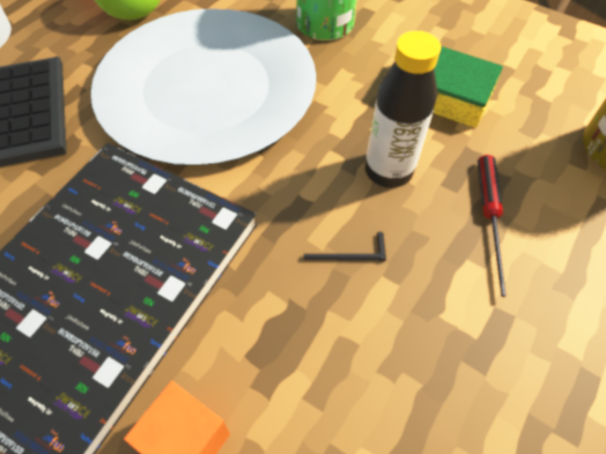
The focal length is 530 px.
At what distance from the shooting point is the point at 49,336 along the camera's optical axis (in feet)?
1.238

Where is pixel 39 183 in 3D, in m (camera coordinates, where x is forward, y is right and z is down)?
(0.471, -0.239, -0.040)

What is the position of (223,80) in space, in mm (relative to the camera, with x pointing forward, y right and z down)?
(539, -83, -153)

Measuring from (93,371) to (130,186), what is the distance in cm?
15.9

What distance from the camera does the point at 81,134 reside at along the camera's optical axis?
503 millimetres

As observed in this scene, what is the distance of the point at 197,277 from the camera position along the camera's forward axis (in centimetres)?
40.4

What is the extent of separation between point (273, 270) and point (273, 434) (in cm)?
12.4

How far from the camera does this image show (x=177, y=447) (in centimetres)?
31.7

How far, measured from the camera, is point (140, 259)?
1.351 ft

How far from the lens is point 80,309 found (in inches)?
15.32

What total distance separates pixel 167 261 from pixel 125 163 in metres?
0.111

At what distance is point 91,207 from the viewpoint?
1.434 ft

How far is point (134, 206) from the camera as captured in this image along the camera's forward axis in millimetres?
438

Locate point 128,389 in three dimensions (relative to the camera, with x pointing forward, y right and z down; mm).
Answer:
(359, -119, 111)

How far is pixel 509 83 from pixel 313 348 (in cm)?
35.1

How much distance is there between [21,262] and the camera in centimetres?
40.9
